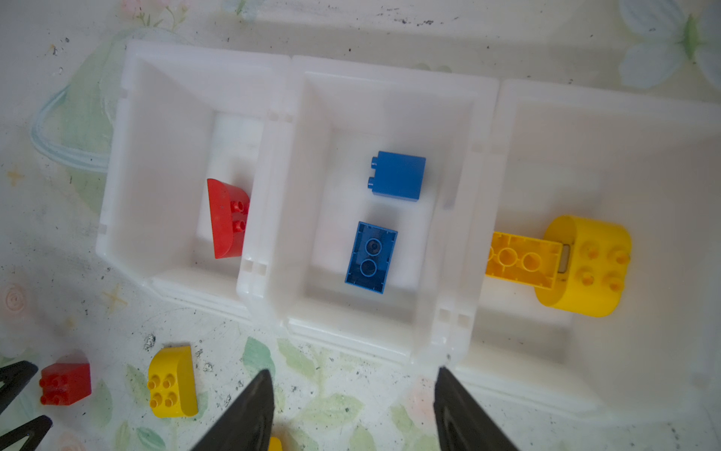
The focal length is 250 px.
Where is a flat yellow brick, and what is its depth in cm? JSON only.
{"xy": [518, 259], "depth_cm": 18.3}
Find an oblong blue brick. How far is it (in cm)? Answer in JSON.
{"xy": [371, 258], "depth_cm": 20.4}
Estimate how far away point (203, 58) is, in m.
0.163
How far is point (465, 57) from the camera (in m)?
0.212
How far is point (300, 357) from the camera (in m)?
0.236
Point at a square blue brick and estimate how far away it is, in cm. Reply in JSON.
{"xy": [398, 176], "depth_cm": 20.2}
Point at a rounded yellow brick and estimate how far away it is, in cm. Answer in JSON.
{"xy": [585, 265], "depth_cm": 16.2}
